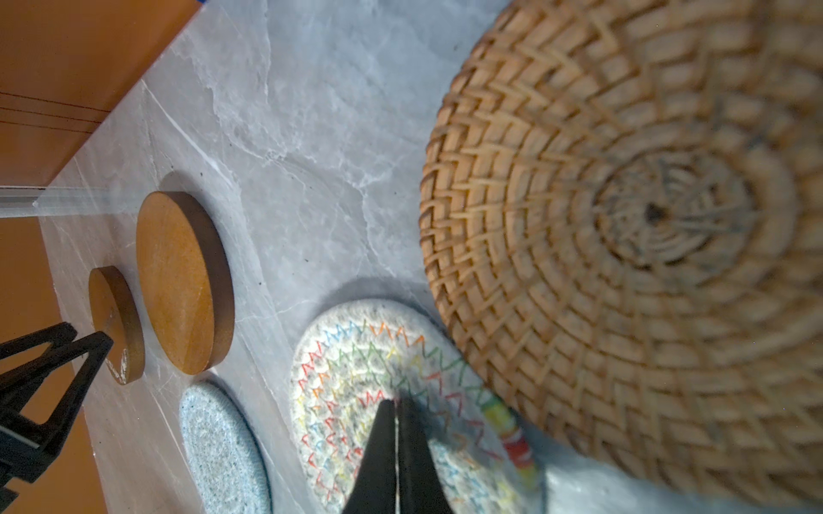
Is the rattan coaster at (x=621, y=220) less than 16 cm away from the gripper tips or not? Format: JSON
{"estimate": true}

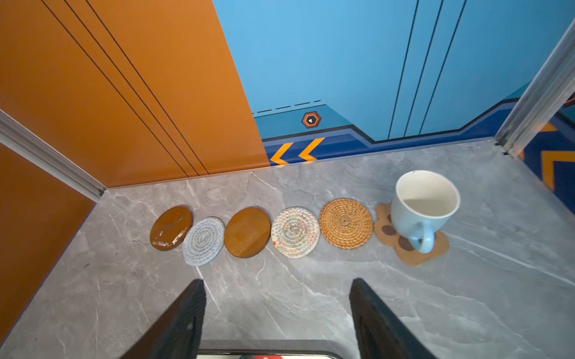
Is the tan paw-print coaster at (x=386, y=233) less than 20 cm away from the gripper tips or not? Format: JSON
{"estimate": false}

